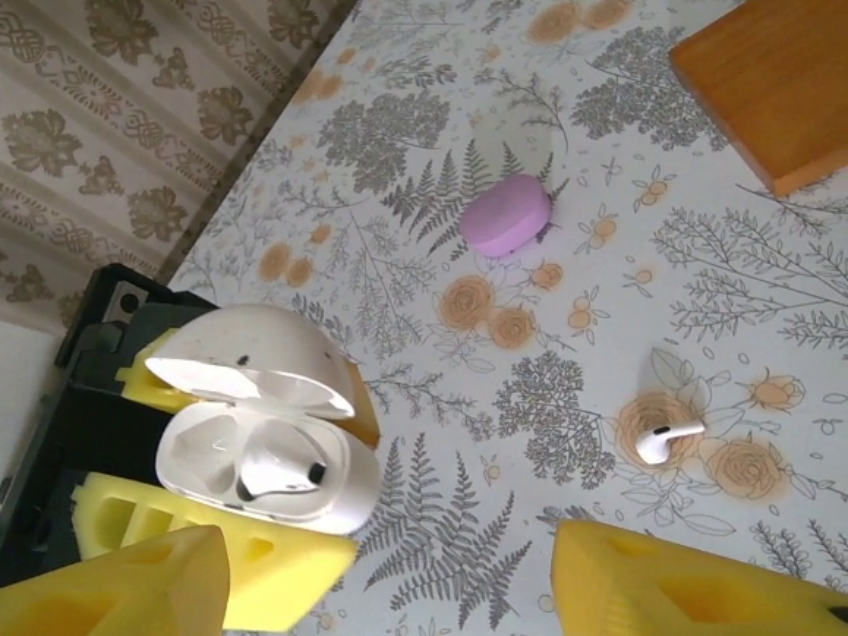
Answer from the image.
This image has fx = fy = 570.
Q1. If a robot used the white earbud at pixel (651, 443)'s position as its estimate of where the case lid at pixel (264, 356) is, which way would that estimate be off in the image, right or left?
A1. right

Q2. Would swinging the camera left bring the white earbud at pixel (651, 443) closer to the middle of the image?
A2. no

Q3. If this photo were cropped to just its right half, would most of the case lid survive the crop?
A3. no

Q4. Suppose a depth-based mist overlay is applied to the picture. Which of the case lid or the white earbud at pixel (651, 443) would be hidden more by the mist?
A4. the white earbud

